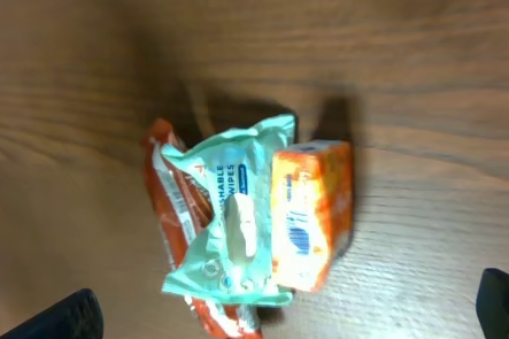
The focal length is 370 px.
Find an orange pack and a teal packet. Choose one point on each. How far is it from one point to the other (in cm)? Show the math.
Orange pack: pixel (310, 166), depth ≈ 18.2 cm
Teal packet: pixel (221, 275), depth ≈ 23.4 cm
Gap across the image ≈ 8.5 cm
Depth gap = 23.4 - 18.2 = 5.2 cm
Total distance = sqrt(gap across the image^2 + depth gap^2) = sqrt(8.5^2 + 5.2^2) = 10.0 cm
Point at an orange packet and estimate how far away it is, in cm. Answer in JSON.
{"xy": [180, 199], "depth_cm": 25.7}
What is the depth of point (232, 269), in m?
0.23
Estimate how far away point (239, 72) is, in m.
0.24
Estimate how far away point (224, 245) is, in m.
0.23
